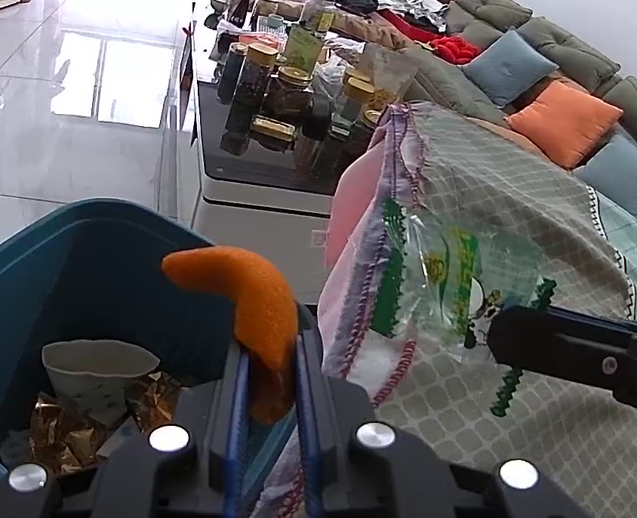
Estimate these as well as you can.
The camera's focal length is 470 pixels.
Need to know the nearer one: the spot at 356,298 or the spot at 61,368.
Answer:
The spot at 356,298
is the spot at 80,18 behind the spot at 338,42 depth-wise
Answer:
Yep
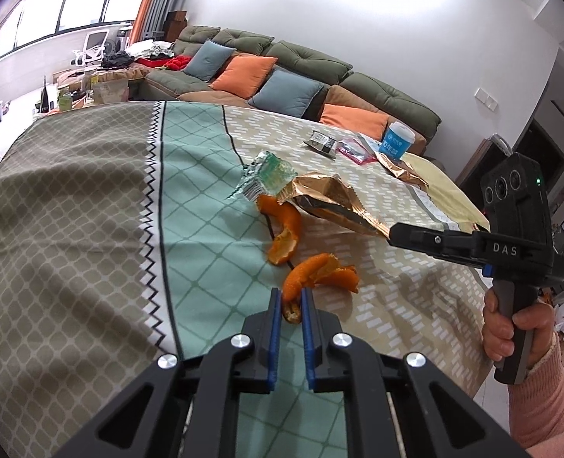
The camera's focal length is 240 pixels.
Need to know the nearer one: the spot at 419,317 or the spot at 386,58.
Answer:
The spot at 419,317
is the spot at 114,287 behind the spot at 110,174 depth-wise
Answer:
Nope
